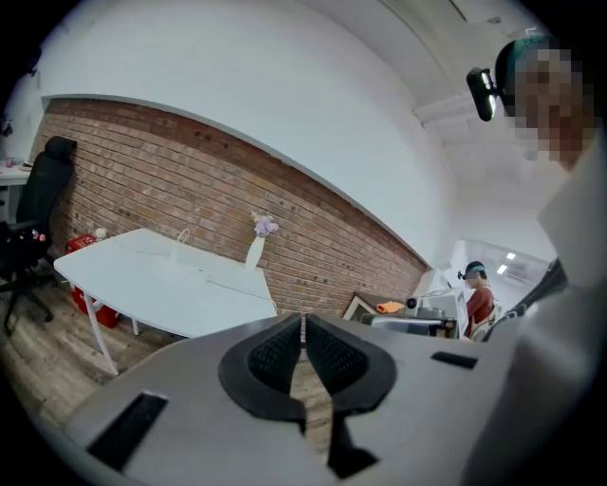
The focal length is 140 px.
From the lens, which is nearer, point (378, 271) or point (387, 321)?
point (387, 321)

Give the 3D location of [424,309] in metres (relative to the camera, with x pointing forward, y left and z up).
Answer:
(0.170, -0.187, -0.104)

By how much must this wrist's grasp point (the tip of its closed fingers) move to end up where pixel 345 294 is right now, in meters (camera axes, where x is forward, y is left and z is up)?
(1.209, -0.404, -0.456)

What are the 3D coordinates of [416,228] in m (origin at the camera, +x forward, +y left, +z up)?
(1.353, -1.267, 0.161)

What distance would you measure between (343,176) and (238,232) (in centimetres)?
75.5

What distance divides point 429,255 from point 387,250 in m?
0.924

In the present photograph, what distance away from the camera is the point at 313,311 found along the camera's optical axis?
120.4 centimetres

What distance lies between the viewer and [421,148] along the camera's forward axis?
1153mm

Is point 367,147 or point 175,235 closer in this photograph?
point 175,235

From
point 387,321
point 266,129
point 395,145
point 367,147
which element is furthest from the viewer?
point 395,145

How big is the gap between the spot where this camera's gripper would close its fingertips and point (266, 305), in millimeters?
530

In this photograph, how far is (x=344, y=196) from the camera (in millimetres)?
964

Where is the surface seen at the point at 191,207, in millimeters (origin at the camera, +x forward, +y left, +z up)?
(691, 649, 204)

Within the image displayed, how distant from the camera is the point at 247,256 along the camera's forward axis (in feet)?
2.658

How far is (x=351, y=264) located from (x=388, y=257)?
1.843 feet

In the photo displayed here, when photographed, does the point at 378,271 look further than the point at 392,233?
Yes

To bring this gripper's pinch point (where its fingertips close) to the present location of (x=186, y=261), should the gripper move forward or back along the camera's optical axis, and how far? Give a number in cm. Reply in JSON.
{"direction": "forward", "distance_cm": 46.1}

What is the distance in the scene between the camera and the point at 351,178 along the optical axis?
88.6 centimetres

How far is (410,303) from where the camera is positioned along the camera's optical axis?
195 mm

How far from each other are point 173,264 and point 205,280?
15.3 centimetres

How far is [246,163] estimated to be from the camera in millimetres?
756

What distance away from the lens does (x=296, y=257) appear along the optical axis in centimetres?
102.3

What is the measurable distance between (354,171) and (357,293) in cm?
111.9

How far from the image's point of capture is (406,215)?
4.000ft

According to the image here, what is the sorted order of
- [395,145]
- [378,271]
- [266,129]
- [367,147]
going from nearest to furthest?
[266,129]
[367,147]
[395,145]
[378,271]

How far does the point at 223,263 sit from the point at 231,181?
0.476 meters

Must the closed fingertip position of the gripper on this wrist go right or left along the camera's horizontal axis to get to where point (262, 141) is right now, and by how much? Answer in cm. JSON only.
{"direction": "left", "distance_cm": 22.2}
